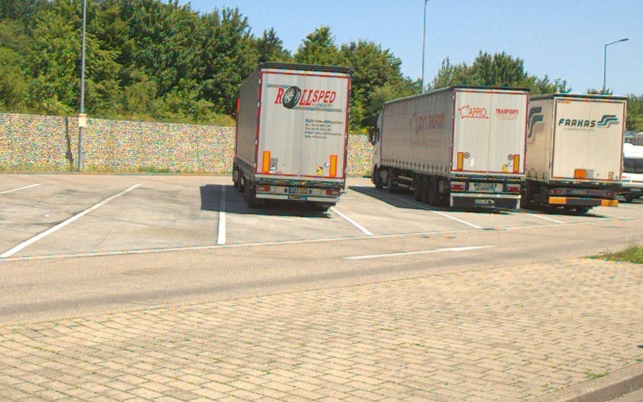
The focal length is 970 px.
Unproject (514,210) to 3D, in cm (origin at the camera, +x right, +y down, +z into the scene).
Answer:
(672, 31, 3457)

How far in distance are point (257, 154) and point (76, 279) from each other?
14.1m

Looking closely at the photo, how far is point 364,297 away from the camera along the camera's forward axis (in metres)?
10.4

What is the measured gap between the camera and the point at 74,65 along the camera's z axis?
1969 inches

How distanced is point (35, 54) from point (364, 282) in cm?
4314

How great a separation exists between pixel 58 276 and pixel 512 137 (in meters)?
22.5

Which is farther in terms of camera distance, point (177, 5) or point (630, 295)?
point (177, 5)

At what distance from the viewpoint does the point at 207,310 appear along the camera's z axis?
898 centimetres

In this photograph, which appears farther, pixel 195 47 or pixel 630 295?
pixel 195 47

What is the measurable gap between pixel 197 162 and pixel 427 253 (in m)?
37.5

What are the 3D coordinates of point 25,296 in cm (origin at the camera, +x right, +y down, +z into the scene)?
(-326, 100, 1049)

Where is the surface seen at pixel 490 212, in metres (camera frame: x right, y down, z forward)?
(5.54, 0.37, 32.52)

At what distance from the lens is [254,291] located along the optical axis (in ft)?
37.4

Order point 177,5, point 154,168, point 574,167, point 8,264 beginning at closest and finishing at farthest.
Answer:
point 8,264, point 574,167, point 154,168, point 177,5

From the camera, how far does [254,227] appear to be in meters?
22.6

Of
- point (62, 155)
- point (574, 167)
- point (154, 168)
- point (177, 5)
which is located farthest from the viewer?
point (177, 5)

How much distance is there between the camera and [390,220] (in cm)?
2719

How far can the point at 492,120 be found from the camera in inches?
1284

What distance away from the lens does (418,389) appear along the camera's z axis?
6452mm

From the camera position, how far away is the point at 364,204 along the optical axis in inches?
1312

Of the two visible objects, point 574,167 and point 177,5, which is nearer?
point 574,167

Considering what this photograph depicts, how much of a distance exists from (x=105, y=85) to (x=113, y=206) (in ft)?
87.1

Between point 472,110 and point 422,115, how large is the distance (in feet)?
15.9
